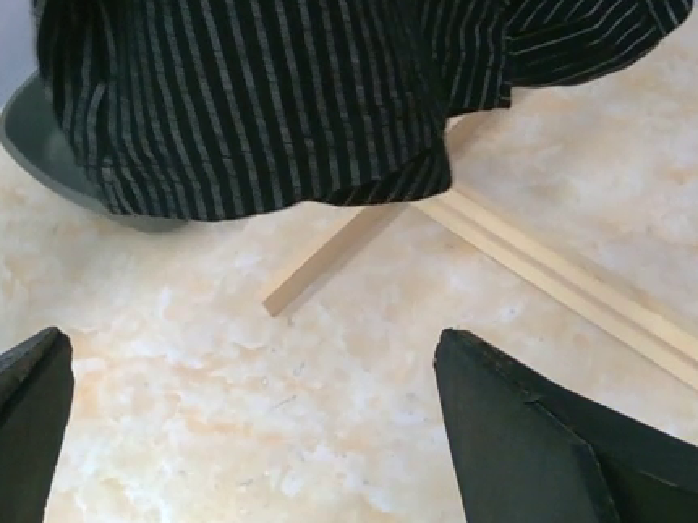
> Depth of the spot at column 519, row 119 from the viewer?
About 21.2 inches
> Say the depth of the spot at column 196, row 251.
About 21.8 inches
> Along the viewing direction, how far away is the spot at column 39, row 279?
About 23.1 inches
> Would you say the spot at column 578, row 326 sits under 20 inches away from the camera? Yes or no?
Yes
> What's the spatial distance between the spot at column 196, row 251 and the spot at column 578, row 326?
About 11.4 inches
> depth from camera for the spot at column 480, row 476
About 4.9 inches
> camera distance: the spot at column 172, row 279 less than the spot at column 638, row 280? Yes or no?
No
